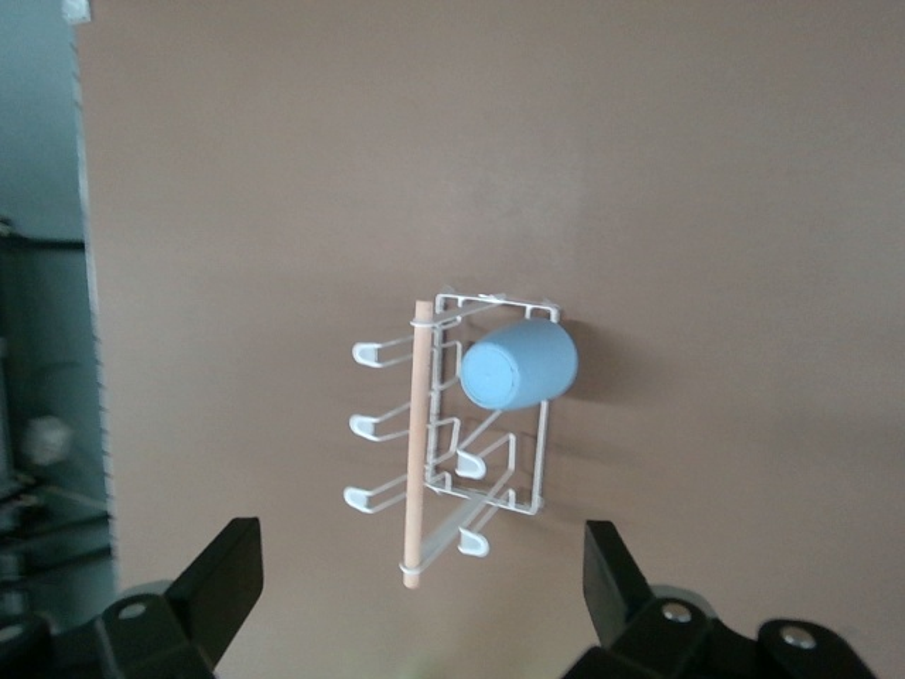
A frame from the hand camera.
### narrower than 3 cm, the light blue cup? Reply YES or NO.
NO

